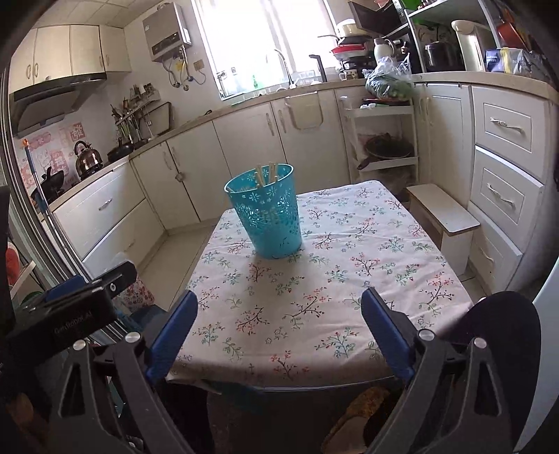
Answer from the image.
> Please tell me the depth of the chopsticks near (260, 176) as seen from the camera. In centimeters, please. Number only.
43.0
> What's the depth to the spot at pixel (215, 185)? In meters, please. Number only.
1.369
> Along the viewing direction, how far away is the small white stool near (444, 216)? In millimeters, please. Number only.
615
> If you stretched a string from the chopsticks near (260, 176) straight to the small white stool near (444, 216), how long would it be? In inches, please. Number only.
26.3
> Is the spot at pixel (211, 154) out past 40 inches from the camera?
yes
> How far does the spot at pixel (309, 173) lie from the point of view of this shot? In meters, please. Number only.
1.274
